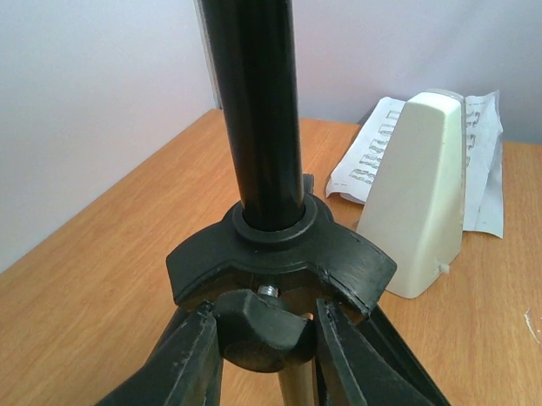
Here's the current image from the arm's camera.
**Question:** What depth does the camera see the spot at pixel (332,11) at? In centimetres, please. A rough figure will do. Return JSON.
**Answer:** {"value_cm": 62}

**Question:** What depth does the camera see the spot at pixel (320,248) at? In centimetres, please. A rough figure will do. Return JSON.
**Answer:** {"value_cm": 9}

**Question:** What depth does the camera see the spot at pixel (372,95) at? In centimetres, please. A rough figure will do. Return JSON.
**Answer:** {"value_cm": 68}

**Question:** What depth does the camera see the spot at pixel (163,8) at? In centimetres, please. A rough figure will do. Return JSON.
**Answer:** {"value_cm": 62}

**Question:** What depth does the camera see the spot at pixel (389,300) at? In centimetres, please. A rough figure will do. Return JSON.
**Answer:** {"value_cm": 37}

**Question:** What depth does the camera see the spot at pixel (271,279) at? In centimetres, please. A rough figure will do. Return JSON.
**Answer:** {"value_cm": 9}

